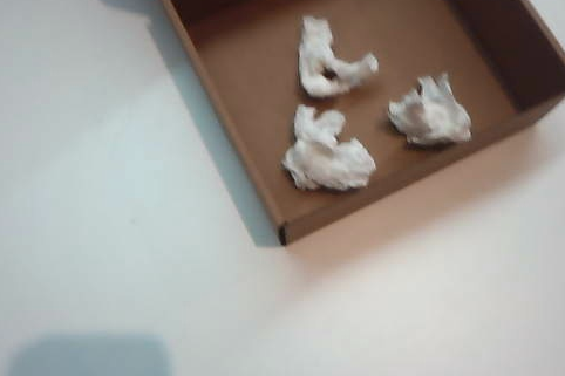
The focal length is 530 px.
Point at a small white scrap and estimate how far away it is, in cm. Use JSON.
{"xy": [319, 161], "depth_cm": 35.0}
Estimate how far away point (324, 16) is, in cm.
40.1
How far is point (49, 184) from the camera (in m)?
0.365
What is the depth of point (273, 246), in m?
0.359
